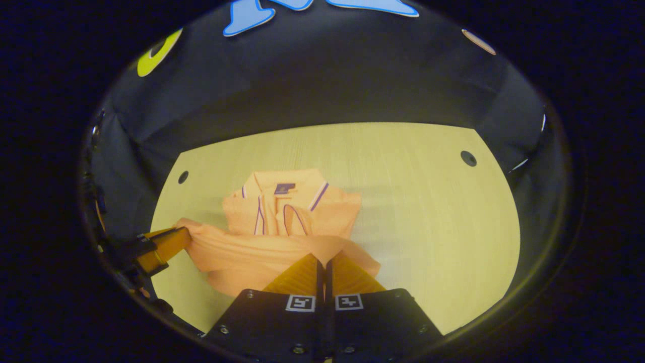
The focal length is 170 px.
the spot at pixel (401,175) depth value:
28.7 centimeters
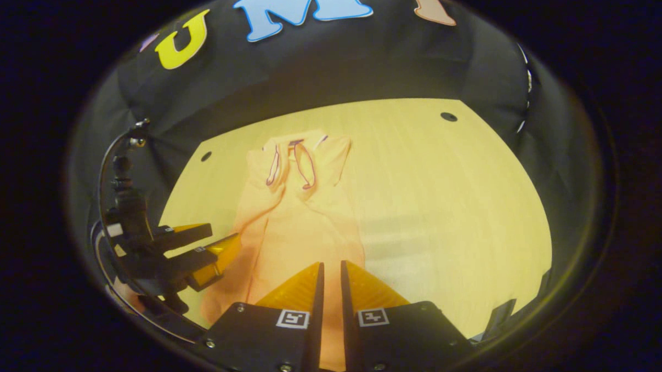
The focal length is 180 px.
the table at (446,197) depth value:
24.9 centimeters
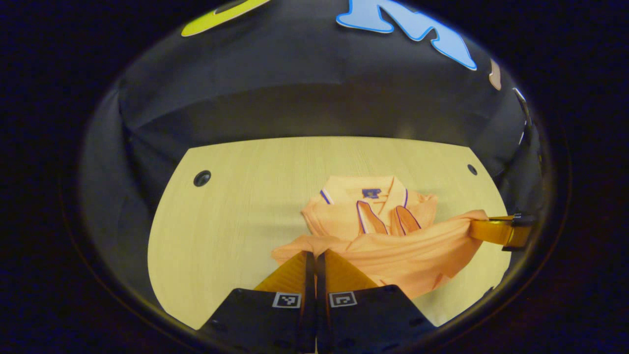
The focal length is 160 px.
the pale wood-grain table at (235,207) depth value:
29.9 centimeters
